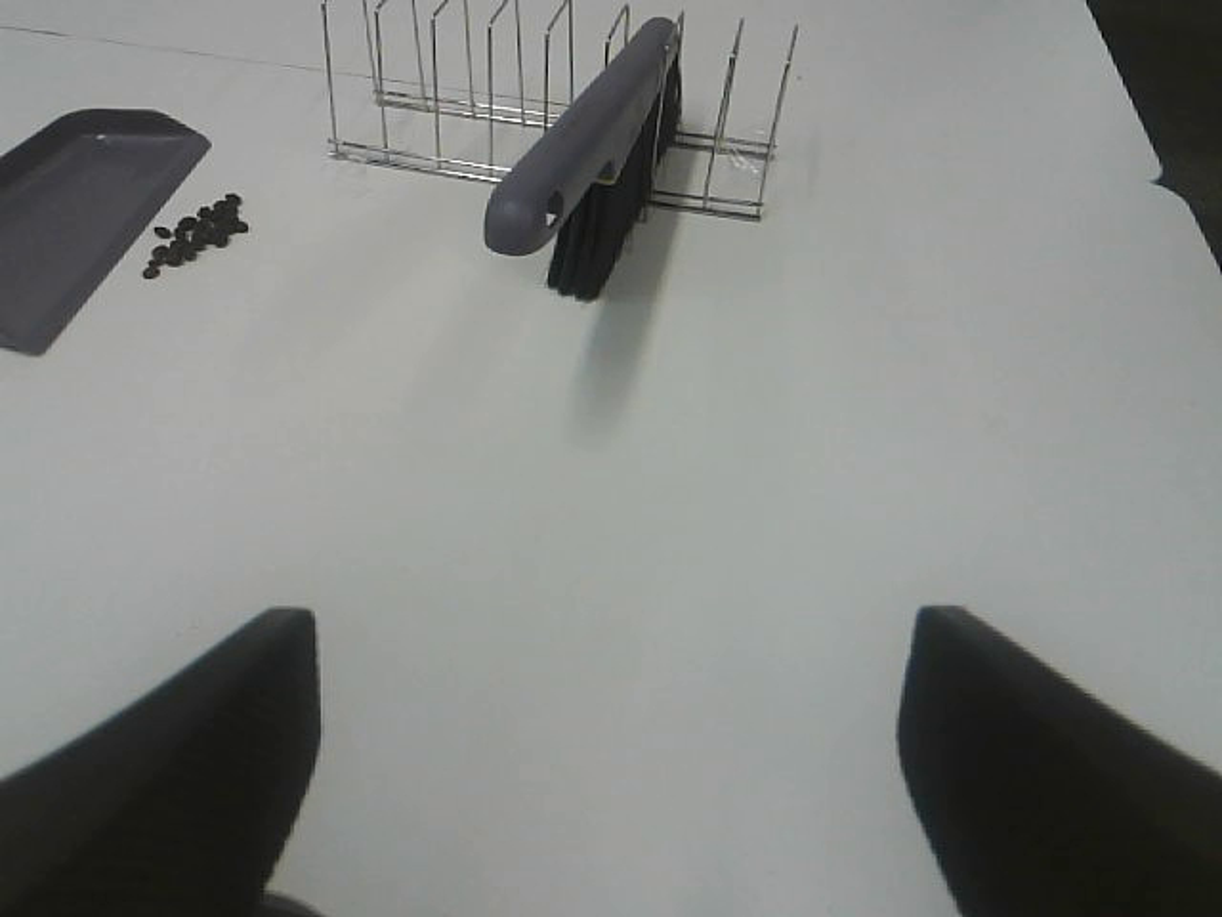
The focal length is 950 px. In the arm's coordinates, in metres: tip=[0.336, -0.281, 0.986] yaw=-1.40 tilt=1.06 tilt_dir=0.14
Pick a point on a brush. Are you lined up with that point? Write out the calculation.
Brush: at (583, 146)
Spot straight below the gripper: below the image
Error right in the image: about 0.001 m
Error up in the image: about 0.335 m
Image right, in the arm's axes = (cos(yaw), sin(yaw)) = (cos(-1.40), sin(-1.40)) = (0.170, -0.985)
Image up, in the arm's axes = (-sin(yaw), cos(yaw)) = (0.985, 0.170)
Move = error right * image right + error up * image up = 0.001 * (0.170, -0.985) + 0.335 * (0.985, 0.170) = (0.330, 0.056) m
Target = tip + move = (0.336, -0.281) + (0.330, 0.056) = (0.666, -0.225) m
Distance to move = sqrt(0.330^2 + 0.056^2) = 0.335 m
Lined up (within 0.02 m)? 0.335 >= 0.02, so no
